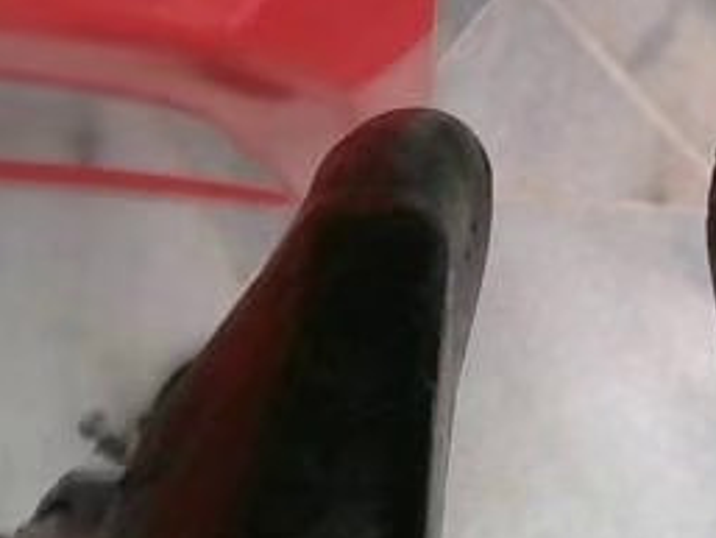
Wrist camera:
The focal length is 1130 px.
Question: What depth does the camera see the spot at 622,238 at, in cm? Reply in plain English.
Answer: Measured from the camera, the spot at 622,238 is 67.8 centimetres away.

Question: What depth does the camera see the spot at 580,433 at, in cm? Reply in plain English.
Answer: Measured from the camera, the spot at 580,433 is 68.3 centimetres away.

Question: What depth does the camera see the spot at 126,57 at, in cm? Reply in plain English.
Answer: Measured from the camera, the spot at 126,57 is 23.5 centimetres away.

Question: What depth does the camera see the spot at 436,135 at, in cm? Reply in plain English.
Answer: Measured from the camera, the spot at 436,135 is 9.6 centimetres away.

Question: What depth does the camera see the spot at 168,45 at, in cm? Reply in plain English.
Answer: Measured from the camera, the spot at 168,45 is 22.5 centimetres away.

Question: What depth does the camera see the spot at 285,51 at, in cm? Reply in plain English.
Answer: Measured from the camera, the spot at 285,51 is 22.9 centimetres away.

